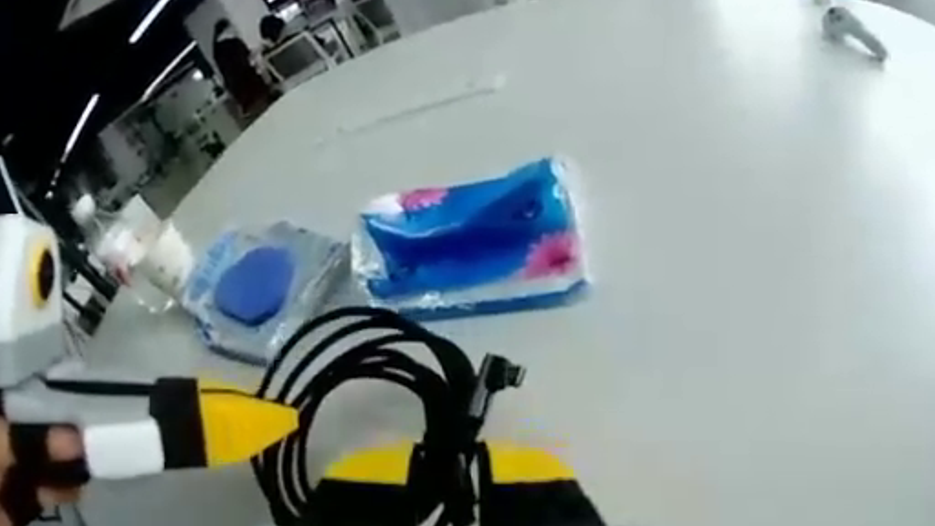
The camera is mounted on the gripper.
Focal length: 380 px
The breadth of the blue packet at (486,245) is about 13 cm.
